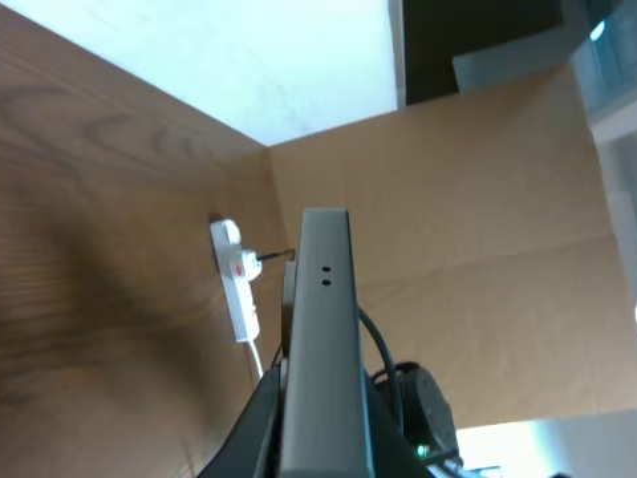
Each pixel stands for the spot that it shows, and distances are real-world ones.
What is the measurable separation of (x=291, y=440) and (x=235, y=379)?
2.195ft

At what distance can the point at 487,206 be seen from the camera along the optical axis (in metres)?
1.021

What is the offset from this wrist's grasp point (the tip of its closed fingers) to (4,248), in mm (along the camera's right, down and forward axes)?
(-256, -26, 259)

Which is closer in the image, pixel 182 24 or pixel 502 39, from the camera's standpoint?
pixel 182 24

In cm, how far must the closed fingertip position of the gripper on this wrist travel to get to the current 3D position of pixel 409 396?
22.3

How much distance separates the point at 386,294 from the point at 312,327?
1022 mm

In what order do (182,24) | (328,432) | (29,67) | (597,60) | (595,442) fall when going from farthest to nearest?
(595,442) → (597,60) → (182,24) → (29,67) → (328,432)

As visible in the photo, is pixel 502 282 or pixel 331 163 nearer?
pixel 502 282

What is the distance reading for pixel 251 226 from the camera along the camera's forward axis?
919 millimetres

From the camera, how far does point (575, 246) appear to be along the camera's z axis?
97.7cm

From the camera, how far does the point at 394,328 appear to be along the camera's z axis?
1085 millimetres

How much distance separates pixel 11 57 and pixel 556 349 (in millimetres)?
1123

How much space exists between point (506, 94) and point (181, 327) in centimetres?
88.2

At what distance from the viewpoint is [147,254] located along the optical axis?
54.3 cm

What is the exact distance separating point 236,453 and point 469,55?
113.1 cm

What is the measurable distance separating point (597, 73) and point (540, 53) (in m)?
2.559

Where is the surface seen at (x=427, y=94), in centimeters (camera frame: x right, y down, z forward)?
(26.8, -35.1, 104.4)

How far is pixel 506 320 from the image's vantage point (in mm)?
1024

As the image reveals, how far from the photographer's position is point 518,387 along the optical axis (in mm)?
1022

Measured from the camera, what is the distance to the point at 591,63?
9.732 ft

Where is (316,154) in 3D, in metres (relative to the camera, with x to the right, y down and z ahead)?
(-0.004, -0.220, 1.130)

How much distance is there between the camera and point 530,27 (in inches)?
37.60

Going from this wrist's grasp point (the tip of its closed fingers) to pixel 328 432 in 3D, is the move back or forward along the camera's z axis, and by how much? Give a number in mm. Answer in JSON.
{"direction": "back", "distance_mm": 25}

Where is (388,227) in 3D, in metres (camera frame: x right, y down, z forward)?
(0.176, -0.028, 1.083)

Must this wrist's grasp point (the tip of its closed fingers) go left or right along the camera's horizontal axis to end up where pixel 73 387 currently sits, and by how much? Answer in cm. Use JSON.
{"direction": "left", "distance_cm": 22.0}

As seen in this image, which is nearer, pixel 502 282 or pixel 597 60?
pixel 502 282

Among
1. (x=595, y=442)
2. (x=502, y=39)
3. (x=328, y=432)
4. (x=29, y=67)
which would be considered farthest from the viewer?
(x=595, y=442)
